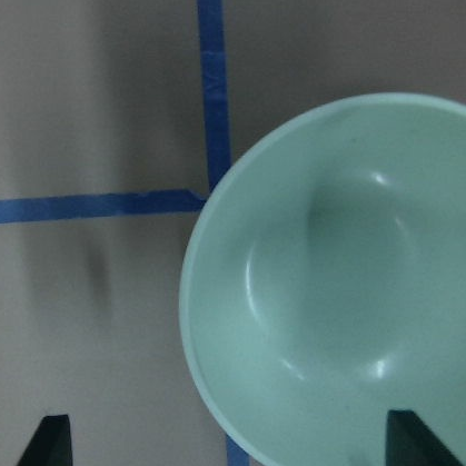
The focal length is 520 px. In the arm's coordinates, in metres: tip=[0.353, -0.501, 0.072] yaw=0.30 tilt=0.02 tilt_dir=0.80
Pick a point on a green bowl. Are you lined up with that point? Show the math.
Green bowl: at (362, 265)
Going straight down, the gripper lands at: (222, 409)
Gap right in the picture ≈ 0.064 m
Gap up in the picture ≈ 0.039 m
Picture right, in the arm's axes = (cos(yaw), sin(yaw)) = (cos(0.30), sin(0.30)) = (0.955, 0.296)
Picture up, in the arm's axes = (-sin(yaw), cos(yaw)) = (-0.296, 0.955)
Move = gap right · picture right + gap up · picture up = 0.064 · (0.955, 0.296) + 0.039 · (-0.296, 0.955) = (0.050, 0.056) m
New position = tip + move = (0.353, -0.501) + (0.050, 0.056) = (0.403, -0.445) m
Length of the move = √(0.050² + 0.056²) = 0.075 m
Lined up (within 0.02 m)? 0.075 ≥ 0.02, so no
